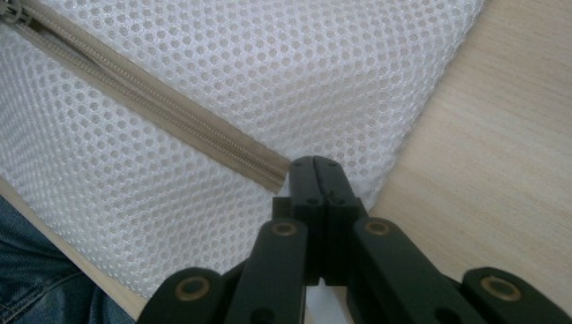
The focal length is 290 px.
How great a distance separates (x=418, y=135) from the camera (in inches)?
4.16

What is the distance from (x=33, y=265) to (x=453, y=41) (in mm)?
313

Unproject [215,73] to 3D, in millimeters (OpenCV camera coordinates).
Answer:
(-23, -29, 97)

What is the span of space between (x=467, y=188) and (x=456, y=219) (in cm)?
1.1

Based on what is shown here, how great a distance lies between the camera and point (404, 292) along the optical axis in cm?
4.8

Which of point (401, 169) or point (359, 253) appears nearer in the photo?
point (359, 253)

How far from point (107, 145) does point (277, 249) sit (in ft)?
0.237

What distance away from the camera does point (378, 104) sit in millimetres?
103

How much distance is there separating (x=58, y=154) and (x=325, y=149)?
0.322 feet

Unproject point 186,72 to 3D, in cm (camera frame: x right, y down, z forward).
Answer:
(-3.3, -3.0, 9.7)

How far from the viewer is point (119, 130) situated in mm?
97

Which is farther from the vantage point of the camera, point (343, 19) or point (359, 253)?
point (343, 19)

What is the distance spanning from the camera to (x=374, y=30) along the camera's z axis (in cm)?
10.2

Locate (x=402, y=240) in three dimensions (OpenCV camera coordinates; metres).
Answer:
(0.024, 0.016, 0.061)

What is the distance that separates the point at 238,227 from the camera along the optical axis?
0.321ft

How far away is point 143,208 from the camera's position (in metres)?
0.101

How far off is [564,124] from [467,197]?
1.48 inches

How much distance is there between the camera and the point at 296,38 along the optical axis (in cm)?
9.7

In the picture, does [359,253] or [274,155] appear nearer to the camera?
[359,253]

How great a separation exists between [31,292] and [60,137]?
0.618 ft

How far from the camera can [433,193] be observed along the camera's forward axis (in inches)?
4.06
